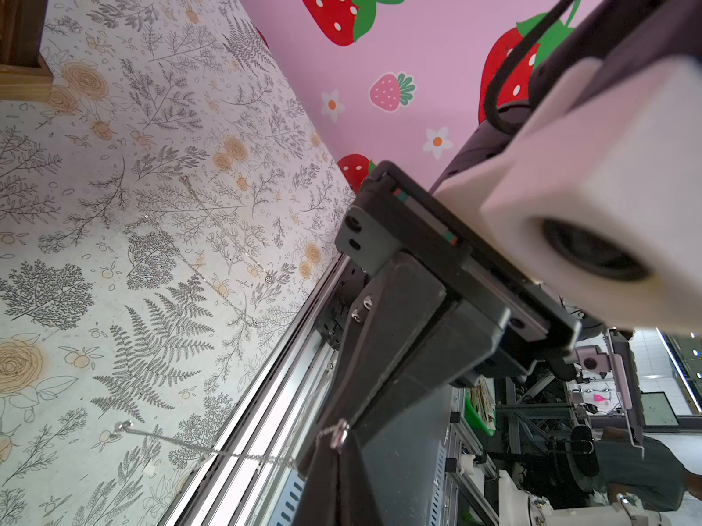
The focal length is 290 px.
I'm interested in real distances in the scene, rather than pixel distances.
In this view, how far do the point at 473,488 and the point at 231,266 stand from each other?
73.8 centimetres

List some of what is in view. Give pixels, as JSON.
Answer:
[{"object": "person", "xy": [664, 474]}]

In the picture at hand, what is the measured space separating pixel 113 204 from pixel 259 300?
0.19 m

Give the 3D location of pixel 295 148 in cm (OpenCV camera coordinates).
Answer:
(-10.7, -20.3, 56.4)

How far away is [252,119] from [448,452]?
0.78m

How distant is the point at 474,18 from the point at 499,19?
0.126 ft

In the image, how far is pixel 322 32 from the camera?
0.60 m

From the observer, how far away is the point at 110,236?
29.9 centimetres

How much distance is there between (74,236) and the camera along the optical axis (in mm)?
278

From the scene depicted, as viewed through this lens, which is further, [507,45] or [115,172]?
[507,45]

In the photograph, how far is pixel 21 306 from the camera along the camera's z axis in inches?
9.38

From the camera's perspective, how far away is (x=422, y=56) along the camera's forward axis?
0.57 metres

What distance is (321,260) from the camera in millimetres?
534

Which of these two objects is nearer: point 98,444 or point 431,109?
point 98,444

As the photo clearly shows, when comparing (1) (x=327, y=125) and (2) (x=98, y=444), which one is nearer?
(2) (x=98, y=444)

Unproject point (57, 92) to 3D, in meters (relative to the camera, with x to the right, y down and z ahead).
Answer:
(-0.300, -0.164, 0.301)

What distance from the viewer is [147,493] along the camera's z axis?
0.27 meters

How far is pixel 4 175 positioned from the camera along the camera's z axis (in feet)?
0.83
